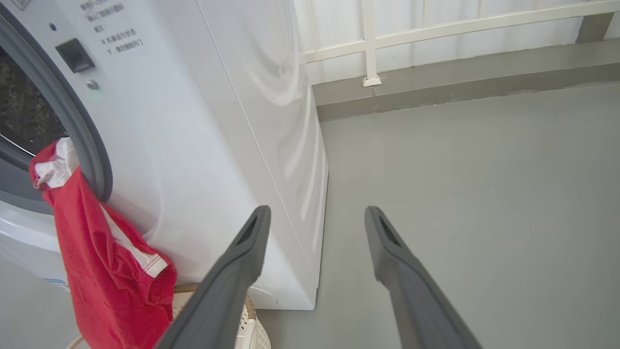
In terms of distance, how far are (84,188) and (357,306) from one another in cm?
44.5

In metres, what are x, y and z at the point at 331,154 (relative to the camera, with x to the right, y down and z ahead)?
(0.071, -0.144, 0.869)

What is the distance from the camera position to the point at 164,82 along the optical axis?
0.17 metres

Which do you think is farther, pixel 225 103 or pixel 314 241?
pixel 314 241

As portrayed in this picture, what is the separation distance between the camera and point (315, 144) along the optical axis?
1.900ft

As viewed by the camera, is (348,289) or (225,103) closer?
(225,103)

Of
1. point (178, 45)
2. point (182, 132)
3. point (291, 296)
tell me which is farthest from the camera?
point (291, 296)

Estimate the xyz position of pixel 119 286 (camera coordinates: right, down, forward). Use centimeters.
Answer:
(-25.7, 12.3, 31.4)

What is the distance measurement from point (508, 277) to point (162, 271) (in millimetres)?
562

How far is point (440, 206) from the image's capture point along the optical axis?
1.862ft

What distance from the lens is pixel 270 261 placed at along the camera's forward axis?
0.34 metres

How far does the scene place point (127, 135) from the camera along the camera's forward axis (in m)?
0.22

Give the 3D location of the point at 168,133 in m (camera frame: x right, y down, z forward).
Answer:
(-0.119, -0.050, 0.198)

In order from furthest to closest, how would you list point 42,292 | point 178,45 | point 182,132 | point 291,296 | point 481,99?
point 481,99 > point 42,292 > point 291,296 > point 182,132 > point 178,45

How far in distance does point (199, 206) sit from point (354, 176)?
54.6cm

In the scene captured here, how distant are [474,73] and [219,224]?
1.11 meters

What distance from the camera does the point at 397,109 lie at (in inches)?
38.85

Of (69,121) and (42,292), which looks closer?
(69,121)

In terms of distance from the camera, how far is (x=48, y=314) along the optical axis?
0.60 metres

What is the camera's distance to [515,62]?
3.028 ft

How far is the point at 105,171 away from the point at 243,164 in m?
0.17

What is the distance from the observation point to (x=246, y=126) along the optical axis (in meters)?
0.24

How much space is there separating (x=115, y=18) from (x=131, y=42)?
0.048 ft
